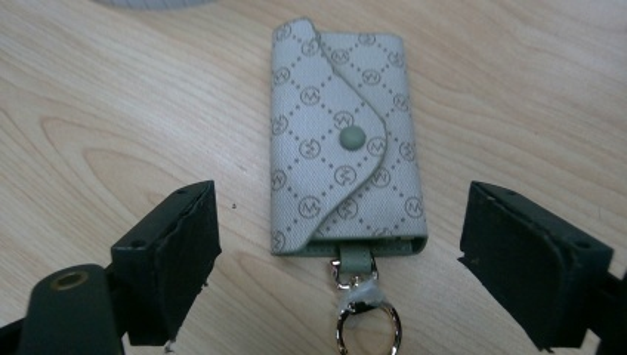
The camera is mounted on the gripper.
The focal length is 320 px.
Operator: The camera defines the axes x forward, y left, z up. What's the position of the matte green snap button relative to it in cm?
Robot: (12.8, -1.5, 1.7)
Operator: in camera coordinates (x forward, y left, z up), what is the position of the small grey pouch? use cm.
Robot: (12.1, -1.3, -0.7)
